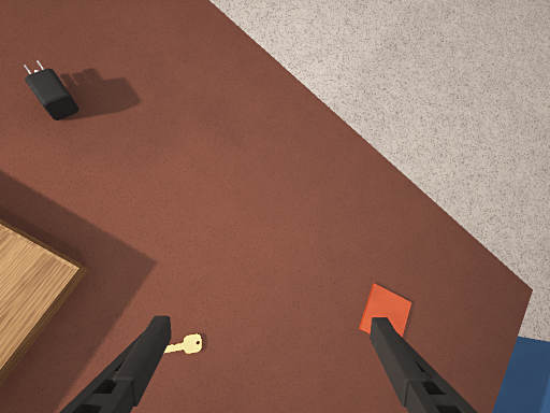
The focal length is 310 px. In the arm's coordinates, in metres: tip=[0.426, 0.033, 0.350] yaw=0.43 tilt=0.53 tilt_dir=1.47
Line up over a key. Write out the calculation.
Key: at (187, 344)
Where the gripper would land: (208, 292)
Gap right in the picture ≈ -0.019 m
Gap up in the picture ≈ -0.054 m
Picture right, in the arm's axes = (cos(yaw), sin(yaw)) = (cos(0.43), sin(0.43)) = (0.909, 0.417)
Picture up, in the arm's axes = (-sin(yaw), cos(yaw)) = (-0.417, 0.909)
Move = gap right × picture right + gap up × picture up = -0.019 × (0.909, 0.417) + (-0.054) × (-0.417, 0.909) = (0.005, -0.057) m
Target = tip + move = (0.426, 0.033) + (0.005, -0.057) = (0.431, -0.024) m
Length of the move = √(0.005² + (-0.057)²) = 0.057 m
Already lined up (within 0.02 m)? 0.057 ≥ 0.02, so no
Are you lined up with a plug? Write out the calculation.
Plug: at (52, 93)
Where the gripper would land: (208, 292)
Gap right in the picture ≈ -0.171 m
Gap up in the picture ≈ 0.198 m
Picture right, in the arm's axes = (cos(yaw), sin(yaw)) = (cos(0.43), sin(0.43)) = (0.909, 0.417)
Picture up, in the arm's axes = (-sin(yaw), cos(yaw)) = (-0.417, 0.909)
Move = gap right × picture right + gap up × picture up = -0.171 × (0.909, 0.417) + 0.198 × (-0.417, 0.909) = (-0.238, 0.109) m
Target = tip + move = (0.426, 0.033) + (-0.238, 0.109) = (0.188, 0.142) m
Length of the move = √((-0.238)² + 0.109²) = 0.262 m
Lined up (within 0.02 m)? 0.262 ≥ 0.02, so no
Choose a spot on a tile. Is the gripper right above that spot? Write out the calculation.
Tile: at (386, 308)
Where the gripper would land: (208, 292)
Gap right in the picture ≈ 0.236 m
Gap up in the picture ≈ -0.021 m
Picture right, in the arm's axes = (cos(yaw), sin(yaw)) = (cos(0.43), sin(0.43)) = (0.909, 0.417)
Picture up, in the arm's axes = (-sin(yaw), cos(yaw)) = (-0.417, 0.909)
Move = gap right × picture right + gap up × picture up = 0.236 × (0.909, 0.417) + (-0.021) × (-0.417, 0.909) = (0.223, 0.079) m
Target = tip + move = (0.426, 0.033) + (0.223, 0.079) = (0.649, 0.112) m
Length of the move = √(0.223² + 0.079²) = 0.237 m
Lined up (within 0.02 m)? 0.237 ≥ 0.02, so no
